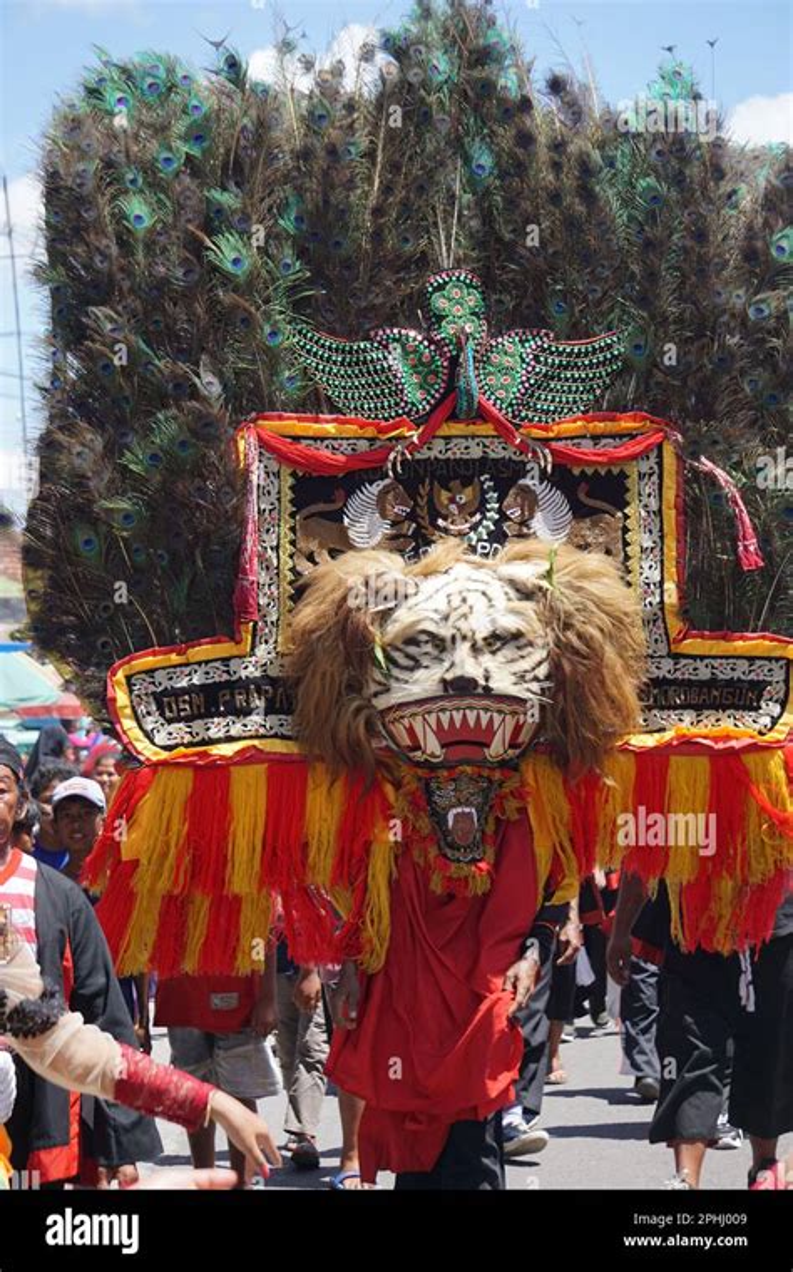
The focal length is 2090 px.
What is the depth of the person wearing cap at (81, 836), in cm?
759.0
